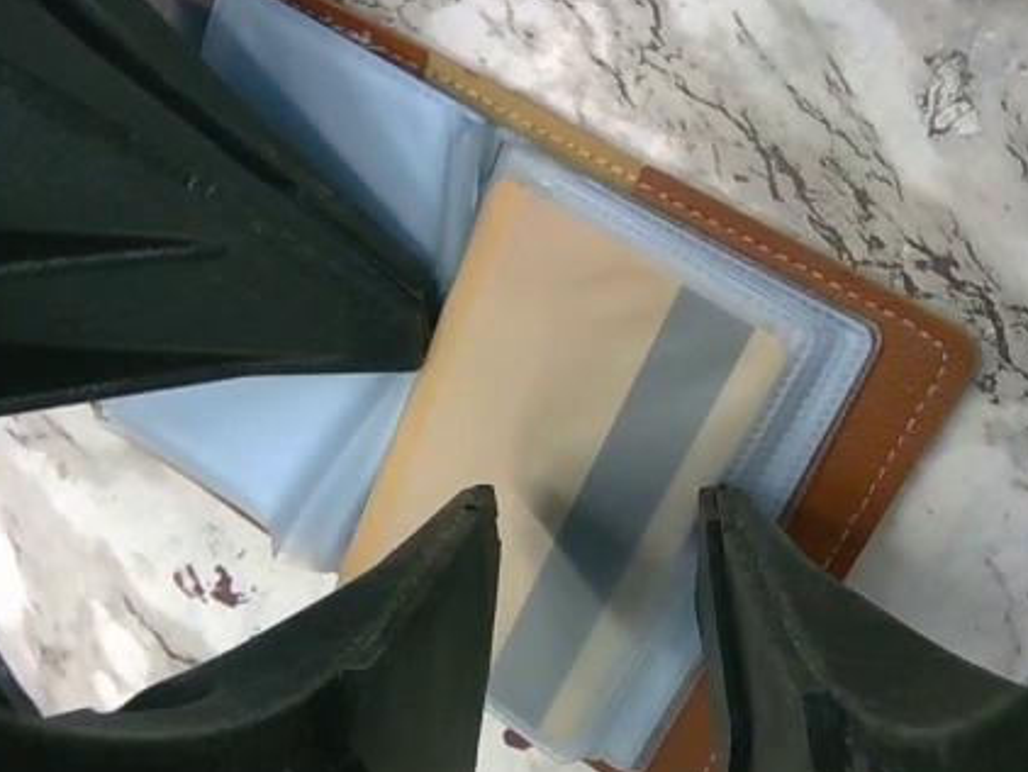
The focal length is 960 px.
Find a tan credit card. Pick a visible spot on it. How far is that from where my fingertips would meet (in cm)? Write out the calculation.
Where the fingertips would meet: pixel (601, 510), depth ≈ 14.9 cm
Tan credit card: pixel (585, 388), depth ≈ 15.3 cm
Ahead = object depth - fingertip depth = 15.3 - 14.9 = 0.4 cm
Right of the fingertips ≈ -0.3 cm
Down from the fingertips ≈ -1.9 cm
Straight-line distance = √(ahead² + right² + down²) = √(0.4² + (-0.3)² + (-1.9)²) = 2.0 cm
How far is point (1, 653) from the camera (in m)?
0.262
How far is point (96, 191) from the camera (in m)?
0.134
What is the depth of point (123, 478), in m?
0.222
